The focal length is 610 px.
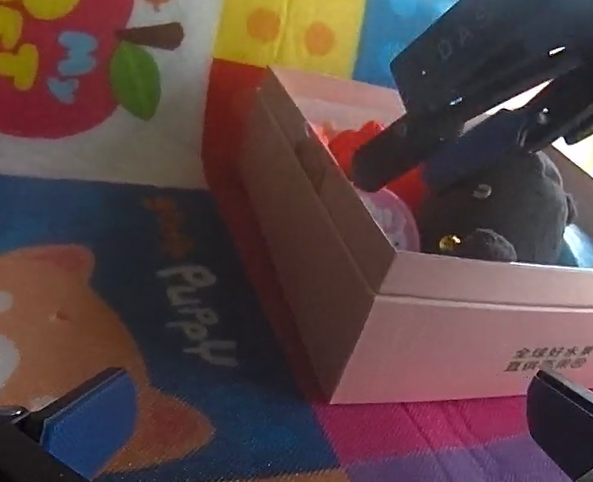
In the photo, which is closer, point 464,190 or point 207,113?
point 464,190

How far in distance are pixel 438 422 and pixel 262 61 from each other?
0.251 m

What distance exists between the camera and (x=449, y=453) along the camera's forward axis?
0.710 ft

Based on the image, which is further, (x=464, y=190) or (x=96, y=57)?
(x=96, y=57)

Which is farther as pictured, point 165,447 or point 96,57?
point 96,57

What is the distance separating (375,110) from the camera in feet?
1.208

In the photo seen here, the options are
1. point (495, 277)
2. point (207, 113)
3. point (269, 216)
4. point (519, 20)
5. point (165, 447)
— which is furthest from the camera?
point (207, 113)

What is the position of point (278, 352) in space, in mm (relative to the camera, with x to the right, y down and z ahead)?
(-7, 45, 243)

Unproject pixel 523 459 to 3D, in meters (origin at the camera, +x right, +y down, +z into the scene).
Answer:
(0.089, 0.088, 0.222)

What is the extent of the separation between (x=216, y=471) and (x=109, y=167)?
20.5 cm

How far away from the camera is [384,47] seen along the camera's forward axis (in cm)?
41.3

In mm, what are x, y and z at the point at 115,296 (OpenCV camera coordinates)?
(-74, 23, 244)

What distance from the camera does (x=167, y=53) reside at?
13.90 inches

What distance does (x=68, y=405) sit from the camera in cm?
10.7

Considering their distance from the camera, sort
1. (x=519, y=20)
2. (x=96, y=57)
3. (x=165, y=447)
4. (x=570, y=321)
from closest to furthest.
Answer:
(x=519, y=20), (x=165, y=447), (x=570, y=321), (x=96, y=57)

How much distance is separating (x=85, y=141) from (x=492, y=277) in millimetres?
235

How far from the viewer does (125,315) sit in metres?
0.236

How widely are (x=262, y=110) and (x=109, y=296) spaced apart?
0.493ft

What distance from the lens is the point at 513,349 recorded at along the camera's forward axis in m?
0.232

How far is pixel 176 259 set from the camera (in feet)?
0.916

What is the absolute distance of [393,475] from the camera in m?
0.201

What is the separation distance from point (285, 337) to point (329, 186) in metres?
0.065

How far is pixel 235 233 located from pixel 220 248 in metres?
0.018
